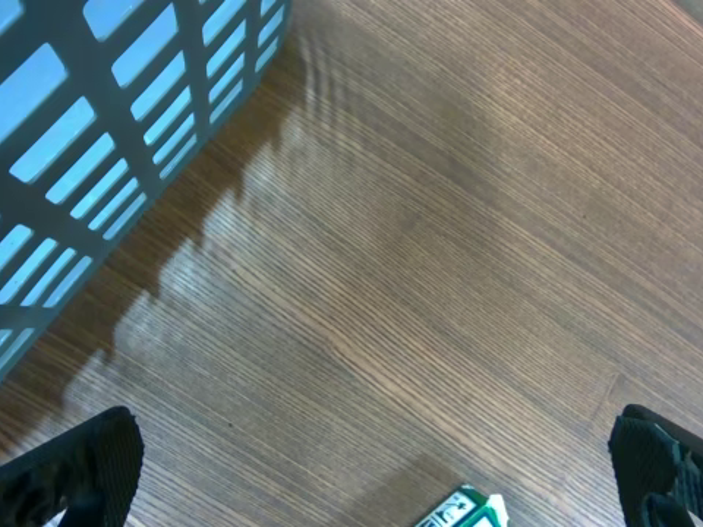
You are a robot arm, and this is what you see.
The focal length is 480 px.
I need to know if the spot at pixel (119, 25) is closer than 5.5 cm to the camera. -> nope
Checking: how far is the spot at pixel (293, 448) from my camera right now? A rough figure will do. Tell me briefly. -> The depth is 26 cm.
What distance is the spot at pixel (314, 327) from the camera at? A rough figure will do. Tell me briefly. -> 27 cm or so.
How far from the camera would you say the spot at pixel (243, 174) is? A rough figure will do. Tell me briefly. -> Roughly 29 cm from the viewpoint.
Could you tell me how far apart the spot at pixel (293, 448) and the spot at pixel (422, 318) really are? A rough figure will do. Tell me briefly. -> approx 10 cm
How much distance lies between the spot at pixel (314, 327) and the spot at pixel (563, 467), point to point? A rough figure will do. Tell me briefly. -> Straight line: 17 cm.
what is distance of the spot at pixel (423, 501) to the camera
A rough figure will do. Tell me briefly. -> The depth is 26 cm.
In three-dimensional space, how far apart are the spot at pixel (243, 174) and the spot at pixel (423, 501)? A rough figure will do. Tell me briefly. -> 21 cm
